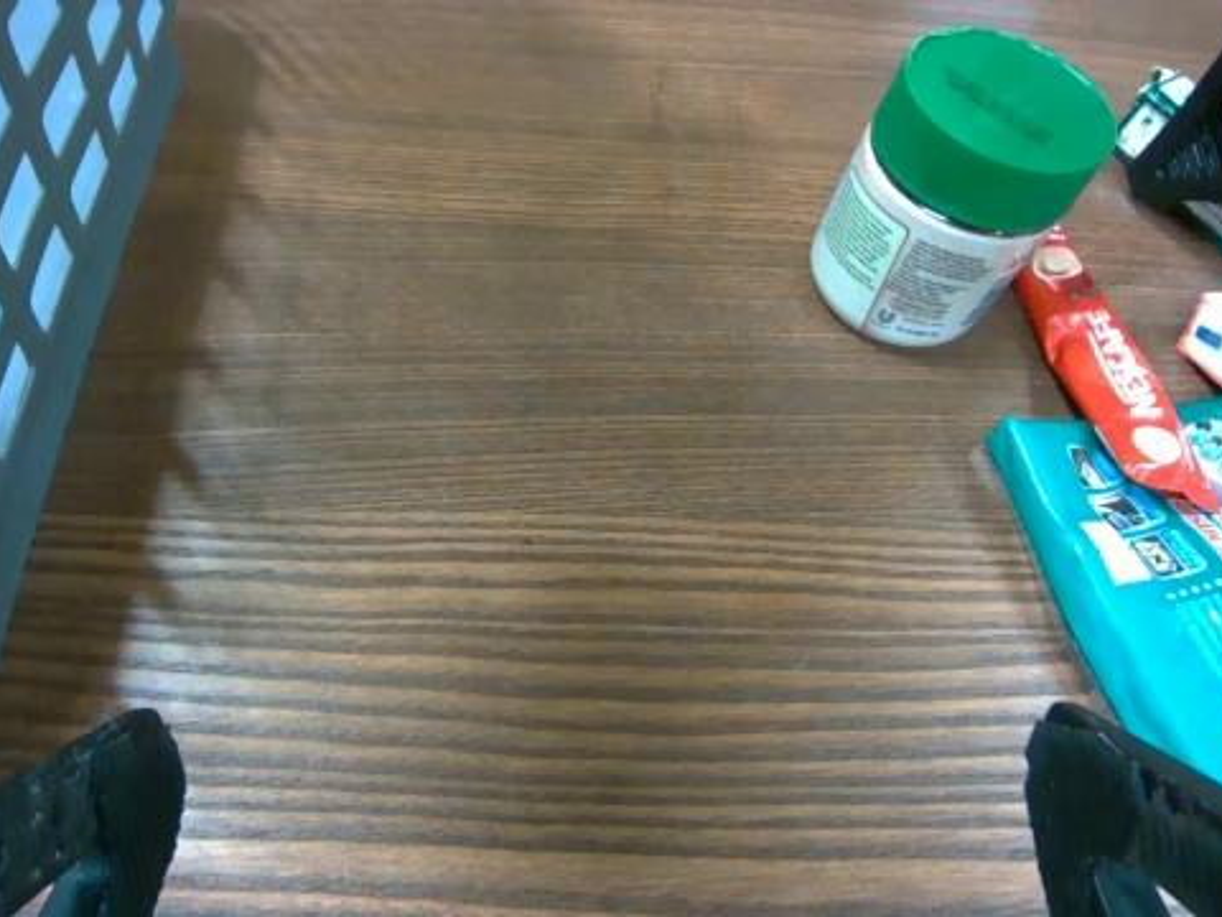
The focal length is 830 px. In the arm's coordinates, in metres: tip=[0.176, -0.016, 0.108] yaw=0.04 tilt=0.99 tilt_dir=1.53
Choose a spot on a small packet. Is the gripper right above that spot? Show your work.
Small packet: pixel (1095, 357)
Going straight down, the gripper lands at: (540, 848)
Gap right in the image ≈ 0.184 m
Gap up in the image ≈ 0.158 m
Image right, in the arm's axes = (cos(yaw), sin(yaw)) = (cos(0.04), sin(0.04)) = (0.999, 0.040)
Image up, in the arm's axes = (-sin(yaw), cos(yaw)) = (-0.040, 0.999)
Move = gap right * image right + gap up * image up = 0.184 * (0.999, 0.040) + 0.158 * (-0.040, 0.999) = (0.177, 0.165) m
Goal = tip + move = (0.176, -0.016) + (0.177, 0.165) = (0.353, 0.149) m
Length of the move = sqrt(0.177^2 + 0.165^2) = 0.242 m
Lined up (within 0.02 m)? 0.242 >= 0.02, so no
